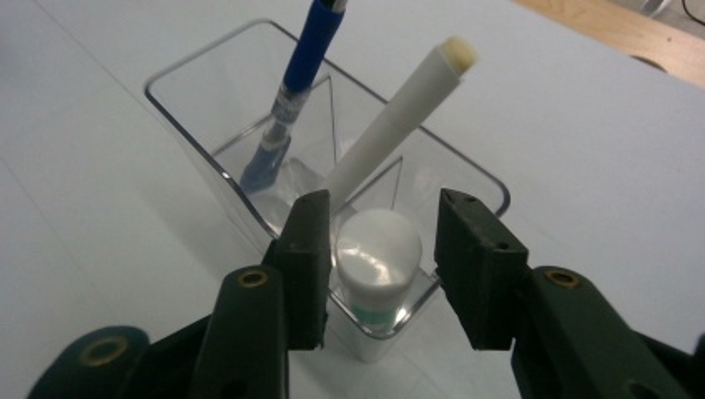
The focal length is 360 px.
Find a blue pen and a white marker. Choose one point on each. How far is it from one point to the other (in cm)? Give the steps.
Blue pen: at (326, 29), depth ≈ 12.3 cm
White marker: at (431, 82), depth ≈ 10.4 cm
Gap in the image plane ≈ 4.0 cm
Depth gap = 12.3 − 10.4 = 1.9 cm
Straight-line distance = √(gap in the image plane² + depth gap²) = √(4.0² + 1.9²) = 4.4 cm
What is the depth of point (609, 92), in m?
0.27
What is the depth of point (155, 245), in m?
0.21
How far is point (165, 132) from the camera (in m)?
0.26
